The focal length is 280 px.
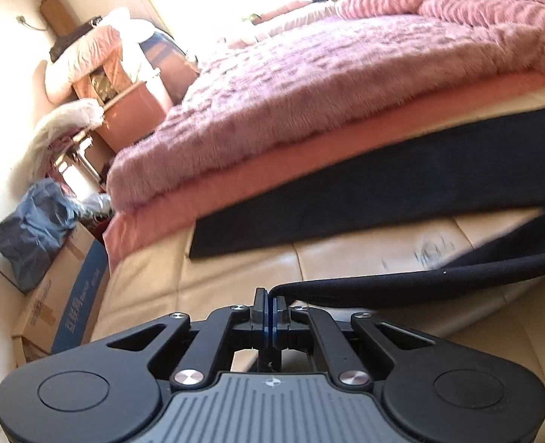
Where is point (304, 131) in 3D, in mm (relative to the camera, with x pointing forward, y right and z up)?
(503, 59, 168)

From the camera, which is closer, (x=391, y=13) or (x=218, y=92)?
(x=218, y=92)

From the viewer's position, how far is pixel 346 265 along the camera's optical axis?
0.316 metres

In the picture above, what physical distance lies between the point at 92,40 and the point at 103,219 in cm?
113.2

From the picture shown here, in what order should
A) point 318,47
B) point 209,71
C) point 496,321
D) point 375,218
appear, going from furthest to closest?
point 209,71, point 318,47, point 375,218, point 496,321

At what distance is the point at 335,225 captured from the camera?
1.173 feet

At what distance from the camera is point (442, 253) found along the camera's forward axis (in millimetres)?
265

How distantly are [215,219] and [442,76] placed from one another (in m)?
0.534

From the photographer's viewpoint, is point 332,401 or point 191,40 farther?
point 191,40

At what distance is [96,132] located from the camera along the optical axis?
5.572 feet

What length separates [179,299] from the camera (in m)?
0.400

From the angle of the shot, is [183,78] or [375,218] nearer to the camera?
[375,218]

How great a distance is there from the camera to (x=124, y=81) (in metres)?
1.489

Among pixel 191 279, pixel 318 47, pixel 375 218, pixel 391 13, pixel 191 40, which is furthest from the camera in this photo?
pixel 191 40

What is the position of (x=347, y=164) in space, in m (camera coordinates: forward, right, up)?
(0.440, 0.122, 0.092)

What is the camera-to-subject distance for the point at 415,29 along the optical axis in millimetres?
749

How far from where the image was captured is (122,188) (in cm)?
57.1

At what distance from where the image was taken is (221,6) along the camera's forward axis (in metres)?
1.894

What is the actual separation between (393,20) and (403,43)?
2.608 feet

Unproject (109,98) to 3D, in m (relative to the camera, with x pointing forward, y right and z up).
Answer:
(1.555, -1.118, 0.847)

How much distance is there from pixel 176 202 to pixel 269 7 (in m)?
2.362

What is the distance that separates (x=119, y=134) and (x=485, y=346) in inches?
86.74

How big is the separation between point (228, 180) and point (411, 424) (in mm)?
524
